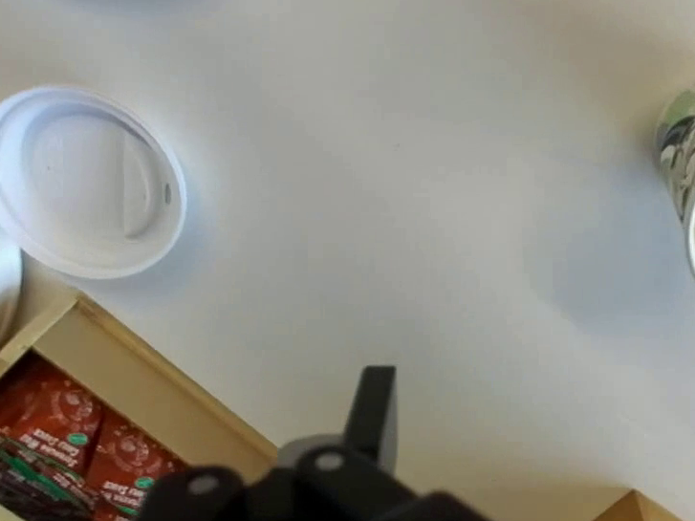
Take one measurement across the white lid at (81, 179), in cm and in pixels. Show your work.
True span: about 8.6 cm
Opposite edges: (17, 244), (139, 122)
Span in pixels = sqrt((139 - 17)^2 + (244 - 122)^2) = 173 px
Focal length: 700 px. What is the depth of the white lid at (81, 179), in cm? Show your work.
Depth = focal length * true span / span in pixels = 700 * 8.6 / 173 = 34.8 cm
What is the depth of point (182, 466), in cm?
36.3
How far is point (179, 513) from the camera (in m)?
0.101
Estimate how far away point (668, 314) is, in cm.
37.8
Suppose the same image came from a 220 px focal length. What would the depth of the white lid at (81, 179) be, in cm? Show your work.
Depth = focal length * true span / span in pixels = 220 * 8.6 / 173 = 10.9 cm
